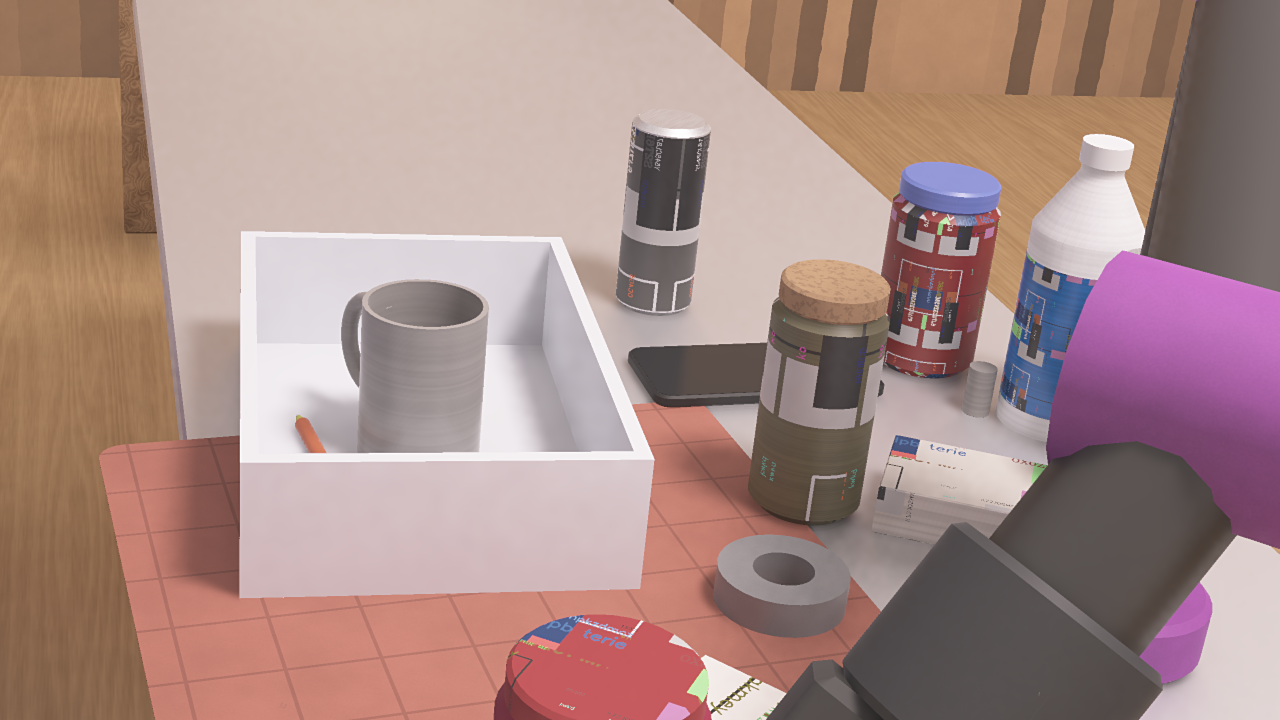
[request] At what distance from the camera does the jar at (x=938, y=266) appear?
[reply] 1171 mm.
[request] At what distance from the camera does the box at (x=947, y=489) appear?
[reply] 1006 mm.
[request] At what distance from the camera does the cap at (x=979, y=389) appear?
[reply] 1154 mm.
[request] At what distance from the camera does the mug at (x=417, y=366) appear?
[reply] 983 mm.
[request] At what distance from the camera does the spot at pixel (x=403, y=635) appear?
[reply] 878 mm.
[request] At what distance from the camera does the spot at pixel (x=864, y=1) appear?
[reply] 4081 mm.
